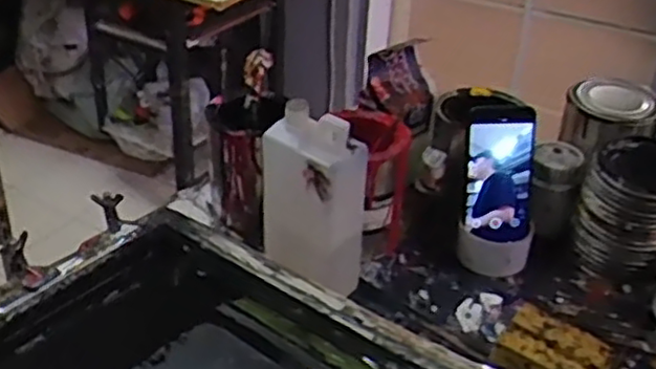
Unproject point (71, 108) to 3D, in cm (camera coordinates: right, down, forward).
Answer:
(-89.4, -26.5, 249.5)

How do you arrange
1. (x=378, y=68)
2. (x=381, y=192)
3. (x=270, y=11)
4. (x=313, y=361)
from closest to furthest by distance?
(x=313, y=361) → (x=381, y=192) → (x=378, y=68) → (x=270, y=11)

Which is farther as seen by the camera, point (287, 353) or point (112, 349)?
point (112, 349)

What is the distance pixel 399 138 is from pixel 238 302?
0.814ft

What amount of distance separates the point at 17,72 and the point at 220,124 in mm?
2078

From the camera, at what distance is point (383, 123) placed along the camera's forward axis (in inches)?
33.29

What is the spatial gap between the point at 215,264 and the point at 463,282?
10.90 inches

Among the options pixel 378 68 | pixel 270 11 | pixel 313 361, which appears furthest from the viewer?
pixel 270 11

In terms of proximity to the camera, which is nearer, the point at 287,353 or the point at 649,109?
the point at 287,353

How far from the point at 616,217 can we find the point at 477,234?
149 millimetres

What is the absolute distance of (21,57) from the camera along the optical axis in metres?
2.565

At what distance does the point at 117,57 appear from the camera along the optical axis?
2393mm

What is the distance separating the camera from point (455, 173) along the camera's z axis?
83.6cm

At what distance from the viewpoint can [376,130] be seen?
85.0cm

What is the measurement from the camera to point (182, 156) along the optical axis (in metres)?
2.109

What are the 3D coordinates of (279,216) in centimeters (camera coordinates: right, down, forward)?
(-5.0, 3.2, 74.2)

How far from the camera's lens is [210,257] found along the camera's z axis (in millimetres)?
809

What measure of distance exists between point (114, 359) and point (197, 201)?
0.774 ft

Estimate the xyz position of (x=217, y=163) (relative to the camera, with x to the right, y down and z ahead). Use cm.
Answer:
(-13.3, -2.6, 87.2)

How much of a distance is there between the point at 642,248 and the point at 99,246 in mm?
597

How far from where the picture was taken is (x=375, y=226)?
822mm

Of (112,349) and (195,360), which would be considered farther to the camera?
(112,349)

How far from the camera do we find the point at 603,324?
0.779 m
